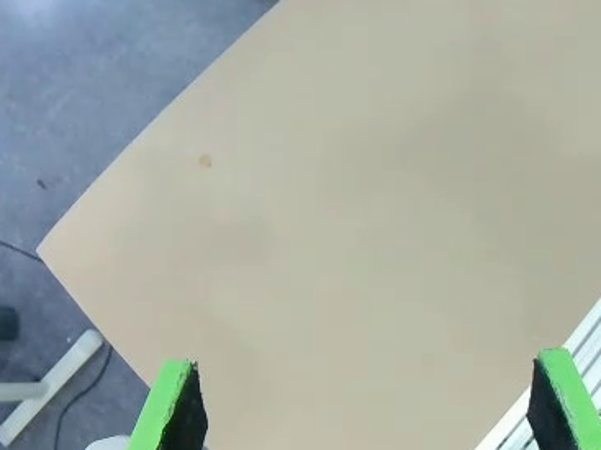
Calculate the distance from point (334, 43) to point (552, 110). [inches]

12.3 inches

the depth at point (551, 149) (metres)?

0.719 metres

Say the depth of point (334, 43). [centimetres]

79.4 centimetres

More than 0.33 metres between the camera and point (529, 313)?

Yes

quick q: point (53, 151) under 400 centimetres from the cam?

Yes

